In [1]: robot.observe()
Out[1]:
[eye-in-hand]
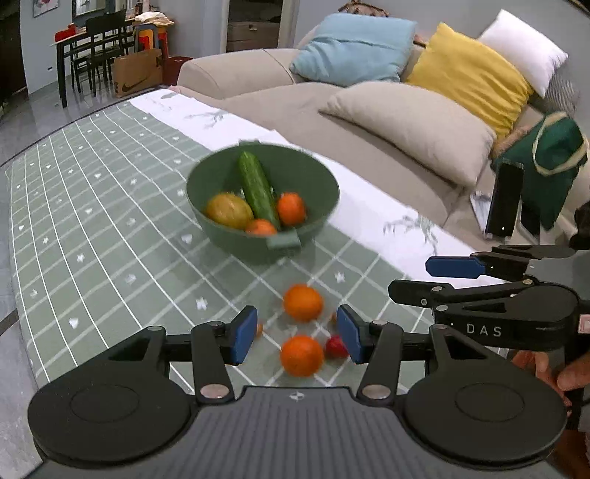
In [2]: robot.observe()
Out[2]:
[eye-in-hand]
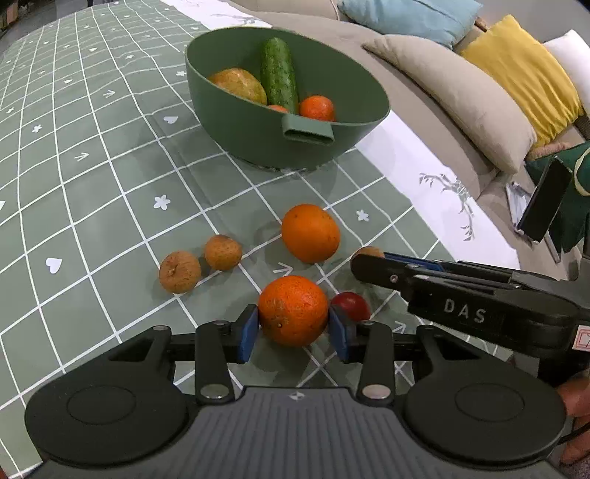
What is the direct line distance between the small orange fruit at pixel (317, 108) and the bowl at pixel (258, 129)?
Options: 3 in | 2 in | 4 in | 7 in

4 in

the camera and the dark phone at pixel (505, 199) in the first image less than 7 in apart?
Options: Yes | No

No

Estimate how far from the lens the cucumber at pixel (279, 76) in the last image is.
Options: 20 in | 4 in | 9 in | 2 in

9 in

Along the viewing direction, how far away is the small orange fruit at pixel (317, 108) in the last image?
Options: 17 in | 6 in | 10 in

10 in

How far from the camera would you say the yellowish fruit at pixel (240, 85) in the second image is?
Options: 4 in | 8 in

8 in

